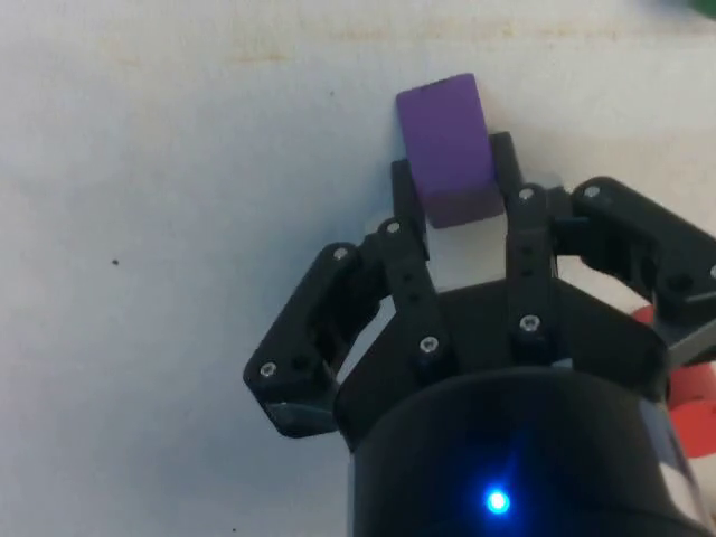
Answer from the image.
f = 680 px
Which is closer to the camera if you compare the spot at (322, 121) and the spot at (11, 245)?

spot at (322, 121)

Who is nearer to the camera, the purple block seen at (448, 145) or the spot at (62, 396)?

purple block seen at (448, 145)

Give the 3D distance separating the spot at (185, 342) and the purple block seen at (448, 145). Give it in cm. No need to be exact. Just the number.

16

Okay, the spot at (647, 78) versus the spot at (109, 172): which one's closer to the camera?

spot at (647, 78)

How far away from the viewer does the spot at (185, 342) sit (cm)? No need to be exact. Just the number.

32

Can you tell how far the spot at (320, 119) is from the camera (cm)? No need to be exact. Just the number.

25

